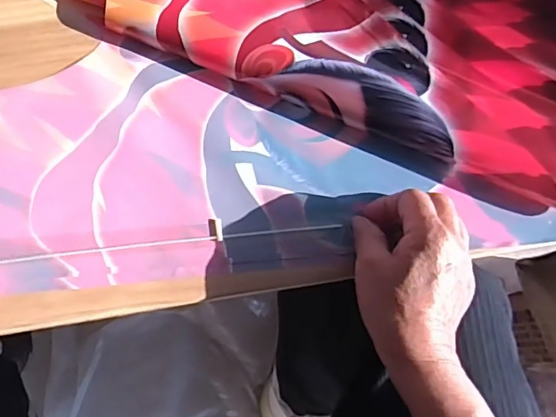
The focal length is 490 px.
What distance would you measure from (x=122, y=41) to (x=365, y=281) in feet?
0.916

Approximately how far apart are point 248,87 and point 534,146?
8.85 inches

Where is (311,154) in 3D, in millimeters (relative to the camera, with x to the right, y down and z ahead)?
(25, -47, 419)

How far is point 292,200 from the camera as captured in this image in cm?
40.4

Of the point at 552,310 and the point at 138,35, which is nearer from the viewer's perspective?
the point at 138,35

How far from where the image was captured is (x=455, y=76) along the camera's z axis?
0.429 metres

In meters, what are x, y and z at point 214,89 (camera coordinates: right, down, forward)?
(-0.056, -0.105, 0.417)

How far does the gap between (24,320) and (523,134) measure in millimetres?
403

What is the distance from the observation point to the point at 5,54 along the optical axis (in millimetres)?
388

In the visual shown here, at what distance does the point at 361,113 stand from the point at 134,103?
7.35 inches

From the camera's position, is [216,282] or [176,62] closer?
[216,282]

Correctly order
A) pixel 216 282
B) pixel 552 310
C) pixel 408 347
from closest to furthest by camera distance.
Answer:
pixel 408 347
pixel 216 282
pixel 552 310

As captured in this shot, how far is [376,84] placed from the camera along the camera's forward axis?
16.33 inches

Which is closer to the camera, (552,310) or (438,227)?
(438,227)

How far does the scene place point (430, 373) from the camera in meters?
0.326

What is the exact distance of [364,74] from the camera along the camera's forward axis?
1.363ft

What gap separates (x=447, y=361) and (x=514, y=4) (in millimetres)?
333

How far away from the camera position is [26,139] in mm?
366

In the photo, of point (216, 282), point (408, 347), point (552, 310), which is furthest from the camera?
point (552, 310)

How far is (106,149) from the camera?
1.253ft

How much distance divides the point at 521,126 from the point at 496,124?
0.020 meters

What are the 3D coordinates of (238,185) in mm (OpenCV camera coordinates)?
(-33, -20, 398)

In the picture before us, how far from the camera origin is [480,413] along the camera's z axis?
32.0 centimetres
